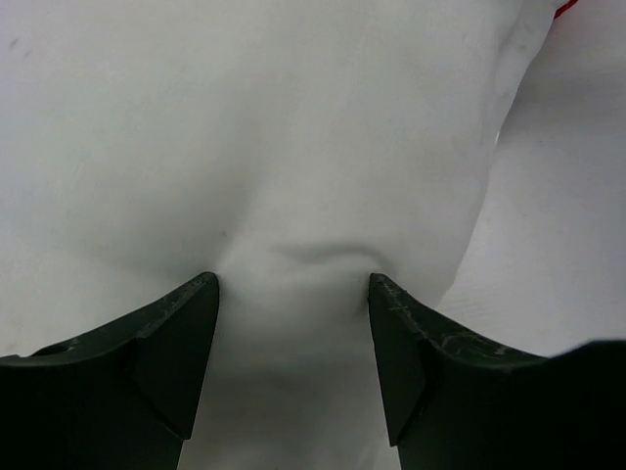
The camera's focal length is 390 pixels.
Prompt: Which of point [598, 307] or the pillow located at [293, 147] is the shorter distance from the camera?
Response: The pillow located at [293, 147], I think.

Prompt: Give the range difference of point [262, 174] relative to point [133, 320].
Response: Point [262, 174] is 2.3 inches farther back.

Prompt: Can you tell me whether point [552, 161] or point [434, 49] is closer to the camera?
Response: That would be point [434, 49].

Prompt: dist point [262, 174] to point [598, 307]?
Response: Roughly 10.1 inches in a straight line.

Prompt: Less than 3 inches between the lens and point [372, 109]?
Response: Nope.

Prompt: How far does the camera sit from point [450, 50]?
Response: Maybe 6.5 inches.

